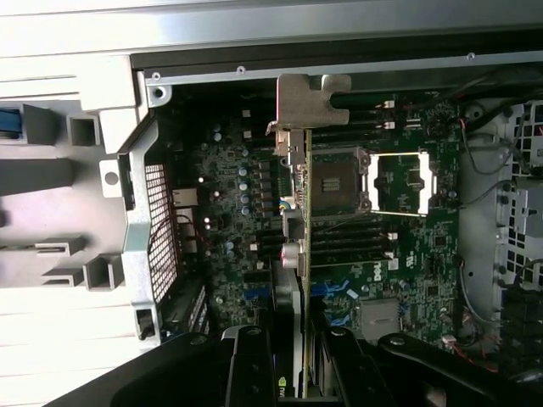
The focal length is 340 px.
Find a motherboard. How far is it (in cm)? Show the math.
Location: (382, 201)
Edges: (176, 214), (457, 218)
Span in the image = sqrt((457 - 176)**2 + (218 - 214)**2) = 281 px
True span ~ 30.3 cm
Depth = focal length * true span / span in the image = 340 * 30.3 / 281 = 36.7 cm
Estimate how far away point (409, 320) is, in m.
0.39
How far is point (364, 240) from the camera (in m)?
0.36
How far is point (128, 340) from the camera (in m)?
0.40
